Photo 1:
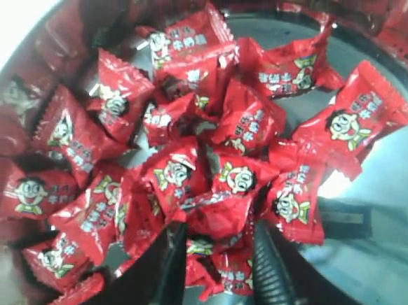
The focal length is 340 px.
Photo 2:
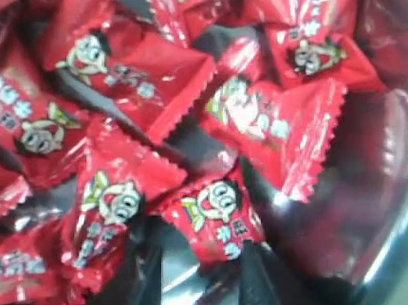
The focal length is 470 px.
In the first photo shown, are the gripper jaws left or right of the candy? Right.
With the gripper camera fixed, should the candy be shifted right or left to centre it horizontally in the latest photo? Right.
